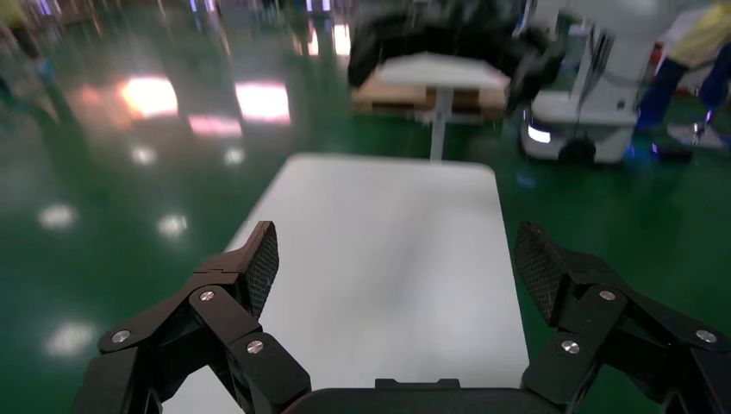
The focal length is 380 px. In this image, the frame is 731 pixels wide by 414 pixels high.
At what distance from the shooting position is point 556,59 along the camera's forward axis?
24.0 centimetres
